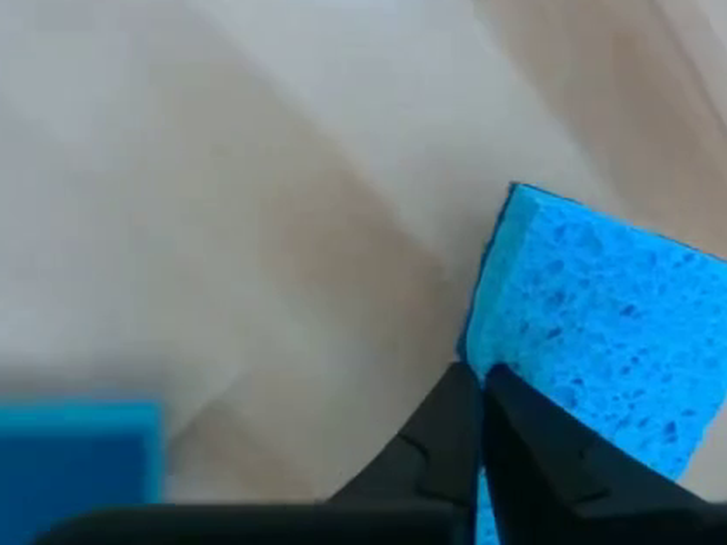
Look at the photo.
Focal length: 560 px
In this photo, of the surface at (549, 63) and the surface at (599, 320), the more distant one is the surface at (549, 63).
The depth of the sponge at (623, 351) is 10.2 centimeters.
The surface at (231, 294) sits 13.2 centimeters from the camera.
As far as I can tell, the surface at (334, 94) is 12.0 centimeters from the camera.
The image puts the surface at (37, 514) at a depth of 13.7 centimeters.
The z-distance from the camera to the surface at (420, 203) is 12.9 centimeters.
